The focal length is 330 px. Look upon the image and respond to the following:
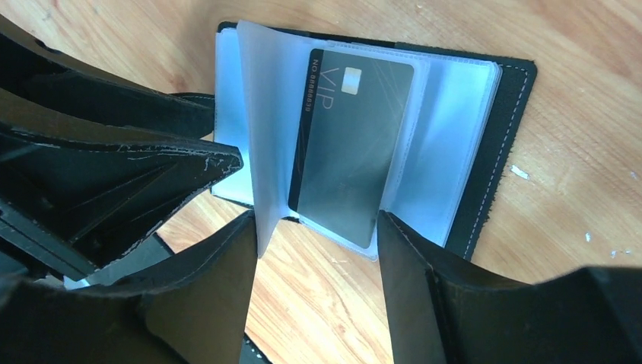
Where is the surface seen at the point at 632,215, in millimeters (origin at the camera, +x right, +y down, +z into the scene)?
(123, 13, 129)

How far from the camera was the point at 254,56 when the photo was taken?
127mm

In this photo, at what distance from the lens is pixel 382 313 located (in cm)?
19.0

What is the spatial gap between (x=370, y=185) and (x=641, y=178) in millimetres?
103

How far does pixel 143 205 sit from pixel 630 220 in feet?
0.665

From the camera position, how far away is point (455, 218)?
15.1cm

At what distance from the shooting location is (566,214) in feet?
0.454

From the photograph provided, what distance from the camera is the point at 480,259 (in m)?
0.158

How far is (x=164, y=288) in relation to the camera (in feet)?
0.210

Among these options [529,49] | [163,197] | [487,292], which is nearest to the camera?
[487,292]

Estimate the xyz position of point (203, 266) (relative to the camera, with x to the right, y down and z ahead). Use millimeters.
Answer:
(-30, 22, 84)

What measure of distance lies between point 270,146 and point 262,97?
0.023 meters

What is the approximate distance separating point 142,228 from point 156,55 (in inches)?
4.87

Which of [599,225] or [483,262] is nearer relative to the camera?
[599,225]

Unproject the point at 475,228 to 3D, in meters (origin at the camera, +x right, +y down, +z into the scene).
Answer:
(0.071, 0.021, 0.150)

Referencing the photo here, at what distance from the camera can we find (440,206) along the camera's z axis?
150mm

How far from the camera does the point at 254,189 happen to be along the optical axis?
141 millimetres

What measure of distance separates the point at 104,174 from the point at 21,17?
24.4 centimetres

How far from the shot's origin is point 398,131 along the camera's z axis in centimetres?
13.7

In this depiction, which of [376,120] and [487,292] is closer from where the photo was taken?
[487,292]

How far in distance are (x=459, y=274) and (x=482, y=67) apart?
9.1 centimetres

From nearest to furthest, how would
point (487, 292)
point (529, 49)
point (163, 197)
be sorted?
point (487, 292) → point (529, 49) → point (163, 197)
